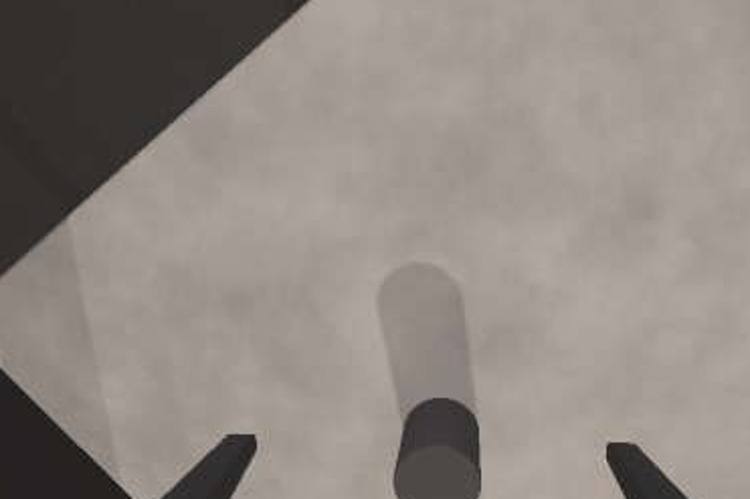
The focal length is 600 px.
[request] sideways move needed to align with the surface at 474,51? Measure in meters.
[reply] Right: 0.019 meters.
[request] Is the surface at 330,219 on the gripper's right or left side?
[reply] Left.
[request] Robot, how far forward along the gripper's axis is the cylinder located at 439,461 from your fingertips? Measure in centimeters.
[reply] 13.8 centimeters.
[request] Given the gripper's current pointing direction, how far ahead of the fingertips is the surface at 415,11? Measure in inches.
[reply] 7.3 inches.
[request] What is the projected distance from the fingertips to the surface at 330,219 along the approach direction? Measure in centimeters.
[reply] 19.1 centimeters.
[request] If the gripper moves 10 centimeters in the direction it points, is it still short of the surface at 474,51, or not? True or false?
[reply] True.
